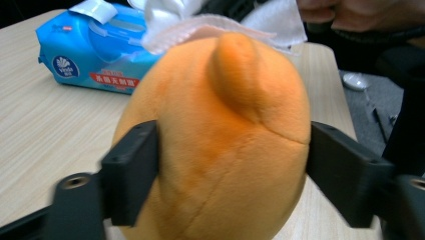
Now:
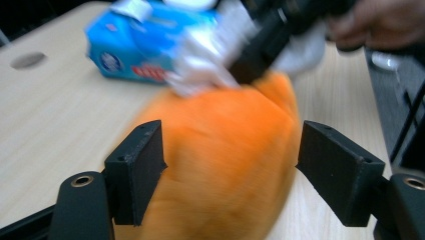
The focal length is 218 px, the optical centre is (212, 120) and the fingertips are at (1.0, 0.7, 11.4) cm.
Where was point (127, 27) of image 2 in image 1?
[86, 28]
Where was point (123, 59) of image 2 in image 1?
[80, 64]
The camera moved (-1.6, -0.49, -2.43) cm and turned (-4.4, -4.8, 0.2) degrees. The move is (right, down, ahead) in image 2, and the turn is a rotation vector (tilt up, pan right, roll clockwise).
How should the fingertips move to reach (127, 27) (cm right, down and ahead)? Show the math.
In image 1: (86, 28)
Lens distortion: small
With the camera's turn undone = (86, 28) rotated by (4.4, 4.8, -0.2) degrees = (105, 13)
Shift in x = 105 - 127 = -22 px
Pixels from centre = 105 - 212 = -107 px
Depth = (focal length · move right - pixels from centre · move ahead) / shift = (218 · (-1.6) - (-107) · (-2.43)) / (-22) = (-348.8 - 260.01) / (-22) = -608.81 / (-22) = 27.7 cm
Right of the camera = (x - centre x) · depth / focal length = (127 - 212) · 27.7 / 218 = -10.8 cm
Down from the camera = (y - centre y) · depth / focal length = (27 - 120) · 27.7 / 218 = -11.8 cm
Offset = (right, down, depth) - fingertips = (-10.8, -11.8, 27.7) - (1.0, 0.7, 11.4) = (-11.8, -12.5, 16.3) cm
Between the fingers? no
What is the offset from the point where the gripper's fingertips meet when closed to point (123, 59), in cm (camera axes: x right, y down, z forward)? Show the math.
In image 1: (80, 64)
Lens distortion: small
With the camera's turn undone = (80, 64) rotated by (4.4, 4.8, -0.2) degrees = (101, 49)
Shift in x = 101 - 123 = -22 px
Pixels from centre = 101 - 212 = -111 px
Depth = (focal length · move right - pixels from centre · move ahead) / shift = (218 · (-1.6) - (-111) · (-2.43)) / (-22) = (-348.8 - 269.73) / (-22) = -618.53 / (-22) = 28.1 cm
Right of the camera = (x - centre x) · depth / focal length = (123 - 212) · 28.1 / 218 = -11.5 cm
Down from the camera = (y - centre y) · depth / focal length = (59 - 120) · 28.1 / 218 = -7.9 cm
Offset = (right, down, depth) - fingertips = (-11.5, -7.9, 28.1) - (1.0, 0.7, 11.4) = (-12.5, -8.6, 16.7) cm
Between the fingers? no
